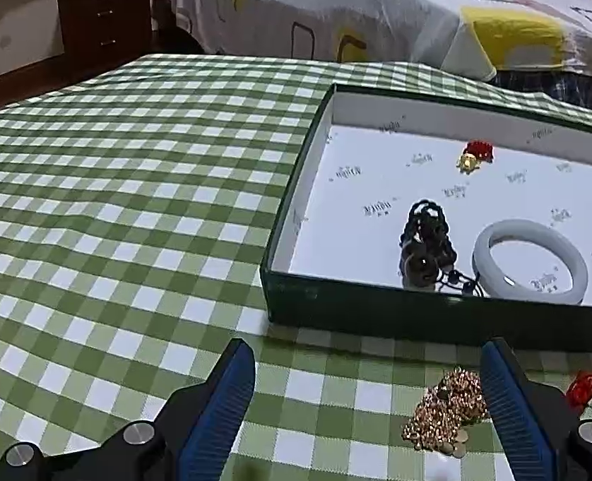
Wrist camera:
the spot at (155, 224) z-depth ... 26.0 centimeters
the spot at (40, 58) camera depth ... 197.3 centimeters
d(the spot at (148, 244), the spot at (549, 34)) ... 62.8 centimeters
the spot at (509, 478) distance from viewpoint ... 13.9 centimeters
